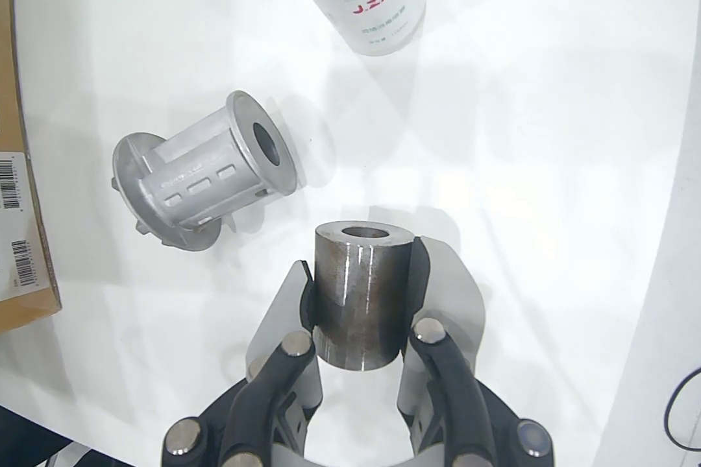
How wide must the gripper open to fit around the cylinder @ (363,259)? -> 0.032 meters
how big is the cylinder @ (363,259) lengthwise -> 0.057 meters
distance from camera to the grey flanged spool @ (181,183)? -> 0.126 meters
